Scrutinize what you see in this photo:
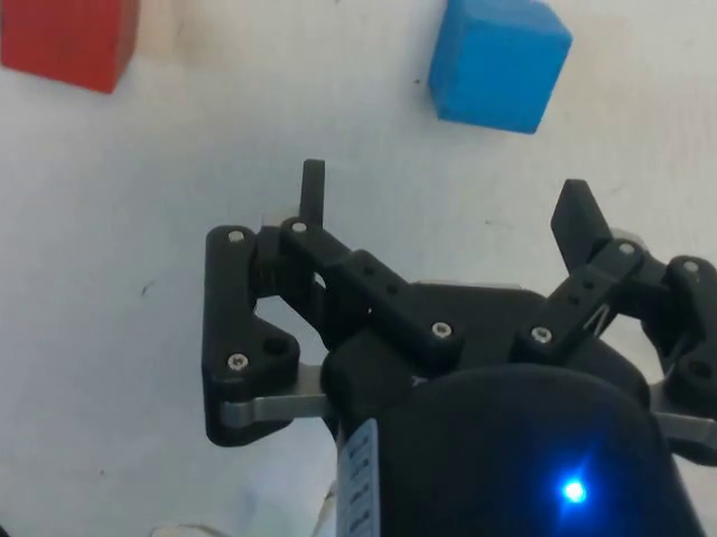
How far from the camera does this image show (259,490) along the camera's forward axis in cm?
60.0

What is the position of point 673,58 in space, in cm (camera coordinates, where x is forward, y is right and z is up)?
(36.5, 16.6, 11.8)

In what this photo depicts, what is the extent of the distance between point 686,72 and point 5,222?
1.310 feet

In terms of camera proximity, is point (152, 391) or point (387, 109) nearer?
point (387, 109)

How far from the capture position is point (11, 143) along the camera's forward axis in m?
0.381

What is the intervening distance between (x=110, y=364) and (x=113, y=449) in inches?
3.95

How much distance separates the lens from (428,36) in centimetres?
35.2

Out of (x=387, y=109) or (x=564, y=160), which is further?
(x=564, y=160)

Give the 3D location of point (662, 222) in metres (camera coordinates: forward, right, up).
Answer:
(0.432, 0.190, 0.037)

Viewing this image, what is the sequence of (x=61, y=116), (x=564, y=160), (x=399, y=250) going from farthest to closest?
(x=399, y=250) → (x=564, y=160) → (x=61, y=116)

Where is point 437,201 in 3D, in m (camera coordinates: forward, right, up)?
(0.416, 0.047, 0.048)

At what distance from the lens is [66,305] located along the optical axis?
45.7cm

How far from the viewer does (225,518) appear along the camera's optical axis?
62.4 centimetres

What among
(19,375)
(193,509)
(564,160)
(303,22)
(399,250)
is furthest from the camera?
(193,509)

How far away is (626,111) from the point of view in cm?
38.3

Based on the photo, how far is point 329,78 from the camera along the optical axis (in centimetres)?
36.4

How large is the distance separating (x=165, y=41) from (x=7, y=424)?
34.4 cm

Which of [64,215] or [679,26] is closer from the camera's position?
[679,26]

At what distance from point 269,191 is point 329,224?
0.140 feet

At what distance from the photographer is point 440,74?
337mm

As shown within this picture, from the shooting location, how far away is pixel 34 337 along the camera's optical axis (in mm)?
475

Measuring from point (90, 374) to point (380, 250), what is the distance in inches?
9.30

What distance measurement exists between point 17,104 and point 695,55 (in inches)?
14.23
